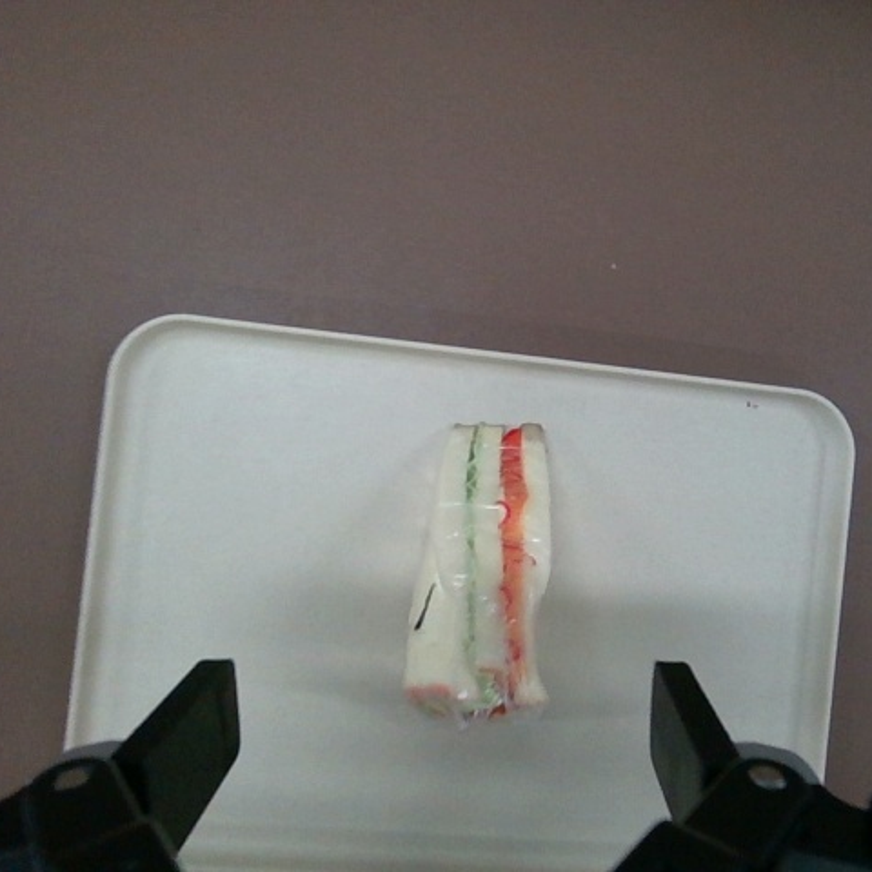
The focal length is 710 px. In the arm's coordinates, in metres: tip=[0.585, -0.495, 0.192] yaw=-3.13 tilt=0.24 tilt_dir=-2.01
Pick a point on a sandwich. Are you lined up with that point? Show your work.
Sandwich: pixel (484, 569)
Where the gripper would land: (439, 586)
Offset right in the image ≈ 0.018 m
Offset up in the image ≈ 0.008 m
Image right, in the arm's axes = (cos(yaw), sin(yaw)) = (cos(-3.13), sin(-3.13)) = (-1.000, -0.012)
Image up, in the arm's axes = (-sin(yaw), cos(yaw)) = (0.012, -1.000)
Move = offset right × image right + offset up × image up = 0.018 × (-1.000, -0.012) + 0.008 × (0.012, -1.000) = (-0.018, -0.008) m
Target = tip + move = (0.585, -0.495) + (-0.018, -0.008) = (0.567, -0.503) m
Distance to move = √((-0.018)² + (-0.008)²) = 0.01970 m
Lined up (within 0.02 m)? 0.01970 < 0.02, so yes
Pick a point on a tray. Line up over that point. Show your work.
Tray: pixel (246, 473)
Where the gripper would land: (439, 586)
Offset right in the image ≈ -0.093 m
Offset up in the image ≈ 0.048 m
Image right, in the arm's axes = (cos(yaw), sin(yaw)) = (cos(-3.13), sin(-3.13)) = (-1.000, -0.012)
Image up, in the arm's axes = (-sin(yaw), cos(yaw)) = (0.012, -1.000)
Move = offset right × image right + offset up × image up = -0.093 × (-1.000, -0.012) + 0.048 × (0.012, -1.000) = (0.094, -0.047) m
Target = tip + move = (0.585, -0.495) + (0.094, -0.047) = (0.679, -0.542) m
Distance to move = √(0.094² + (-0.047)²) = 0.105 m
Lined up before moving (within 0.02 m)? 0.105 ≥ 0.02, so no
